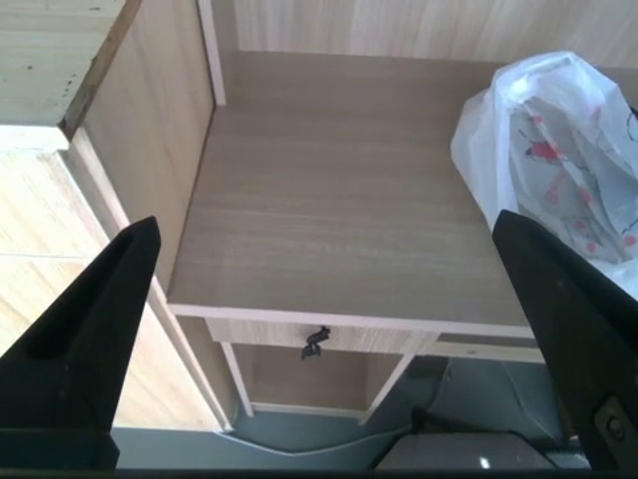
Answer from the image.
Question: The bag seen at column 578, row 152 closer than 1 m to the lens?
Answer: yes

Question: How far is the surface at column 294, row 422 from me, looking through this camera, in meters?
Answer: approximately 1.045 m

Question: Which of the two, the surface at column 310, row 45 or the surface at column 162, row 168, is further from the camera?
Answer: the surface at column 310, row 45

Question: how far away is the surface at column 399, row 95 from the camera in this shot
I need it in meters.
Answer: approximately 0.677 m

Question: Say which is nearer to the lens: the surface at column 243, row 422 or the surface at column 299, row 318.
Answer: the surface at column 299, row 318

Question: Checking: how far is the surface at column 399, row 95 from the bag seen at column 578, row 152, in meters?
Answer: approximately 0.248 m

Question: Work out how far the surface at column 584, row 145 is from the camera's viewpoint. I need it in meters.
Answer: approximately 0.597 m

